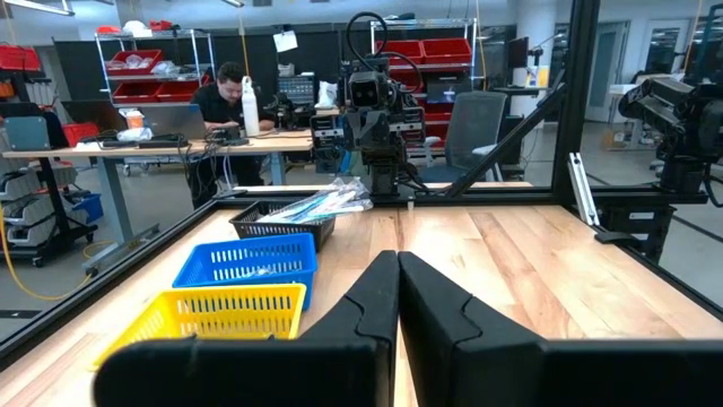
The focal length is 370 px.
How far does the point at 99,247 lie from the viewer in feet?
9.088

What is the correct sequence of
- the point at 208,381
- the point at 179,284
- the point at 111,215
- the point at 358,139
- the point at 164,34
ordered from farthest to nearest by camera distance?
the point at 164,34 > the point at 111,215 > the point at 358,139 > the point at 179,284 > the point at 208,381

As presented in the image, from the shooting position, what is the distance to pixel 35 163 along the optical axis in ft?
8.268

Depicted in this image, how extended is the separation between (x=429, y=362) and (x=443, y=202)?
0.712m

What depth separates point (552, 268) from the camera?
1.654 ft

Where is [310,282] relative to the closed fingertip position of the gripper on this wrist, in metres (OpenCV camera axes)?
(-0.071, 0.065, 0.302)

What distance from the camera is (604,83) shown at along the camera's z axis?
13.760 ft

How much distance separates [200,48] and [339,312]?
4550 millimetres

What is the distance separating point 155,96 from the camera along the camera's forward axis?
3860mm

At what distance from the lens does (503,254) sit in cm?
54.6

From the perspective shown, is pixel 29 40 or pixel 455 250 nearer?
pixel 455 250

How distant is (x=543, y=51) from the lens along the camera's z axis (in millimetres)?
3718

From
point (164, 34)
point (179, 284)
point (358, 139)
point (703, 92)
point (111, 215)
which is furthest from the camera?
point (164, 34)

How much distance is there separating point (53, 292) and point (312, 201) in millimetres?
2420

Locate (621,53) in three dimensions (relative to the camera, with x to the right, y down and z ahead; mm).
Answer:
(2892, -1725, 4068)

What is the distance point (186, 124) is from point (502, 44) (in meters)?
3.253

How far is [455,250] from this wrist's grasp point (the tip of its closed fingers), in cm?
48.0

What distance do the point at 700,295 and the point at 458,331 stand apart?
533mm

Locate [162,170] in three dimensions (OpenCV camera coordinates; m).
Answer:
(-2.665, -0.489, 4.792)

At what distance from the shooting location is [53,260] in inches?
101.60

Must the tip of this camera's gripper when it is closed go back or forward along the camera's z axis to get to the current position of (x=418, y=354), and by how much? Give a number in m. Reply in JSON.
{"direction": "back", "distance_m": 0.031}

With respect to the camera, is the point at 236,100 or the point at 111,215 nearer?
the point at 236,100

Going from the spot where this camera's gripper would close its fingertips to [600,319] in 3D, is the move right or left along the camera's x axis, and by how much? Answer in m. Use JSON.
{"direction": "right", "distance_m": 0.245}

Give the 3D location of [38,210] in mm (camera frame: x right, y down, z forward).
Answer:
(-2262, 24, 2516)

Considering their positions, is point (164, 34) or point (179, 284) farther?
point (164, 34)

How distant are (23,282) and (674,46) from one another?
6.193m

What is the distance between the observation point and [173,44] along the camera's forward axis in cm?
387.3
